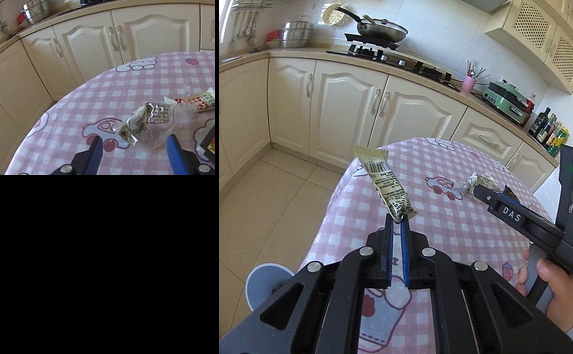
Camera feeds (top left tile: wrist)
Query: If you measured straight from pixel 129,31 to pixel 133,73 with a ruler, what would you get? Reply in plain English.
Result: The direct distance between pixel 129,31 and pixel 133,73 works out to 52.4 cm.
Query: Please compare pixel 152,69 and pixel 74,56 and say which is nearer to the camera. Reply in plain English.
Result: For pixel 152,69 versus pixel 74,56, closer to the camera is pixel 152,69.
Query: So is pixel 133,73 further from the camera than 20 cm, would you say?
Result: Yes
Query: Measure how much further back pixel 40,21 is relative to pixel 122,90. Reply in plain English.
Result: Relative to the camera, pixel 40,21 is deeper than pixel 122,90 by 105.7 cm.
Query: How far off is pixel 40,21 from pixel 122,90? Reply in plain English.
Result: Taking depth into account, pixel 122,90 and pixel 40,21 are 142.5 cm apart.
